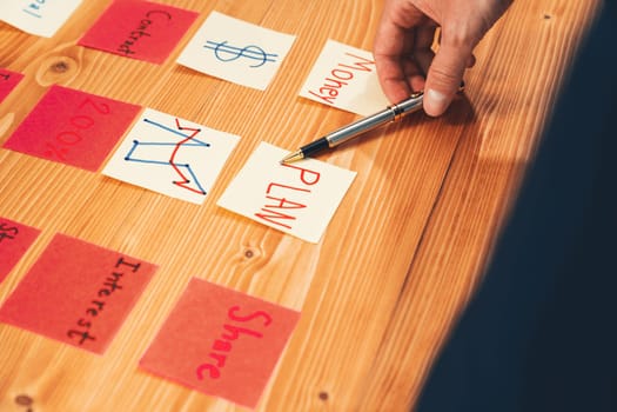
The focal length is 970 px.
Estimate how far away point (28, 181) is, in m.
0.697
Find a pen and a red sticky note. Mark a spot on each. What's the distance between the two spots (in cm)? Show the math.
Pen: at (357, 127), depth ≈ 71.3 cm
Red sticky note: at (73, 127), depth ≈ 72.6 cm
Gap in the image plane ≈ 21.2 cm
Depth gap = 72.6 - 71.3 = 1.3 cm
Distance = sqrt(gap in the image plane^2 + depth gap^2) = sqrt(21.2^2 + 1.3^2) = 21.2 cm
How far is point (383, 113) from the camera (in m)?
0.720
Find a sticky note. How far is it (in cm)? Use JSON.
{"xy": [172, 155], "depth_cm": 70.7}
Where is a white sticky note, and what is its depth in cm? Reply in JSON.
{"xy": [287, 192], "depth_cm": 68.5}
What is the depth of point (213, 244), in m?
0.663
